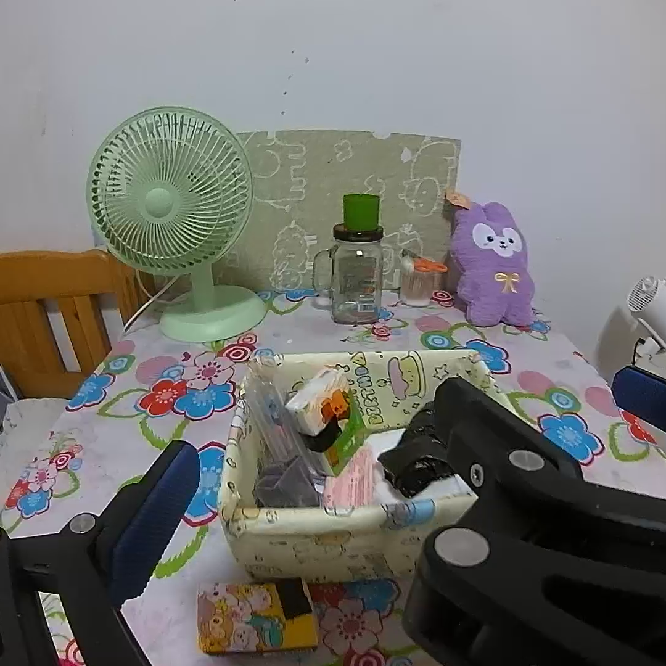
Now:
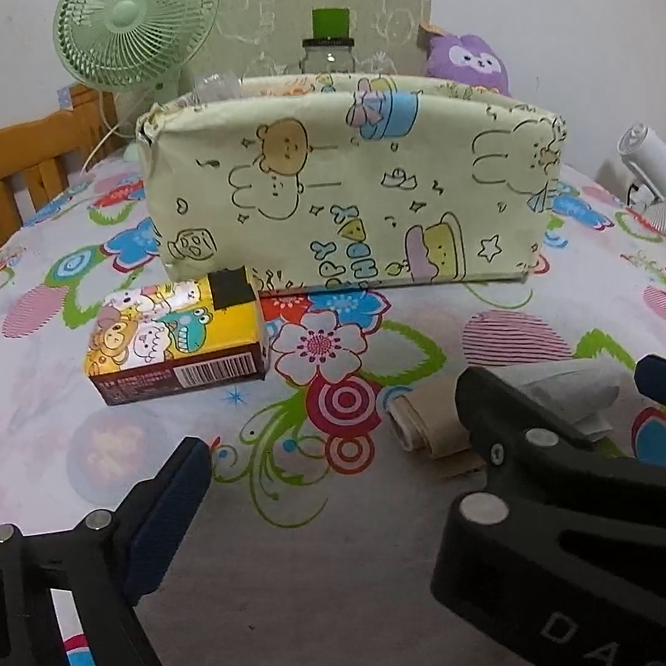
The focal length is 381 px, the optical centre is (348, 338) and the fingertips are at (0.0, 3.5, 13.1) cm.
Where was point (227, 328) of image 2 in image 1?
[296, 634]
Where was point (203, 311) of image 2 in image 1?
[278, 620]
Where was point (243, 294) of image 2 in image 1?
[303, 605]
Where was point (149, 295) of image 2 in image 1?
[233, 593]
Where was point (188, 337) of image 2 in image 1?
[271, 639]
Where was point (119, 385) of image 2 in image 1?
[222, 655]
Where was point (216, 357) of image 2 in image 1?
[288, 649]
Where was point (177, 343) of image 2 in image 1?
[264, 642]
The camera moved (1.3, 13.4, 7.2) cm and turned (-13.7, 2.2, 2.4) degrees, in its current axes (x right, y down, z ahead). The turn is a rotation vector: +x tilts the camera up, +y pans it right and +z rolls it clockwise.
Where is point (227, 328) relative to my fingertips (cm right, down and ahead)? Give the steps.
In image 1: (296, 634)
Lens distortion: too large to triangulate
Depth ≈ 13.5 cm
Right of the camera = (x − centre x) × depth ÷ focal length = (227 − 348) × 13.5 ÷ 381 = -4.3 cm
Down from the camera = (y − centre y) × depth ÷ focal length = (328 − 338) × 13.5 ÷ 381 = -0.4 cm
Offset = (right, down, depth) − fingertips = (-4.3, -0.4, 13.5) − (0.0, 3.5, 13.1) = (-4.3, -3.9, 0.4) cm
Between the fingers? no
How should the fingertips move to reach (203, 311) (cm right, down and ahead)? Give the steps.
In image 1: (278, 620)
Lens distortion: too large to triangulate
Depth ≈ 14.1 cm
Right of the camera ≈ -5.6 cm
Down from the camera ≈ -1.1 cm
Offset = (right, down, depth) − fingertips = (-5.6, -1.1, 14.1) − (0.0, 3.5, 13.1) = (-5.6, -4.6, 1.0) cm
Between the fingers? no
